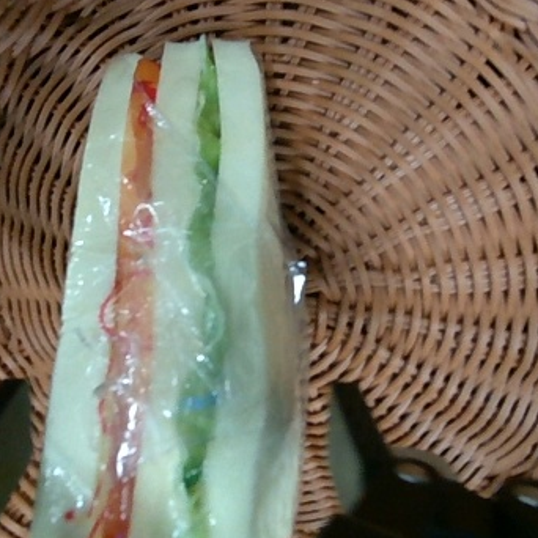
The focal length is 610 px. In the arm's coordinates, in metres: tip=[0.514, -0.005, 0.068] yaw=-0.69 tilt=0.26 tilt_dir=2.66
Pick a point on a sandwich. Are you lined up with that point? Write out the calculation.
Sandwich: pixel (176, 323)
Spot straight below the gripper: (181, 401)
Error right in the image: about 0.007 m
Error up in the image: about 0.033 m
Image right, in the arm's axes = (cos(yaw), sin(yaw)) = (cos(-0.69), sin(-0.69)) = (0.771, -0.637)
Image up, in the arm's axes = (-sin(yaw), cos(yaw)) = (0.637, 0.771)
Move = error right * image right + error up * image up = 0.007 * (0.771, -0.637) + 0.033 * (0.637, 0.771) = (0.026, 0.021) m
New position = tip + move = (0.514, -0.005) + (0.026, 0.021) = (0.540, 0.016) m
Length of the move = sqrt(0.026^2 + 0.021^2) = 0.033 m
Lined up (within 0.02 m)? 0.033 >= 0.02, so no
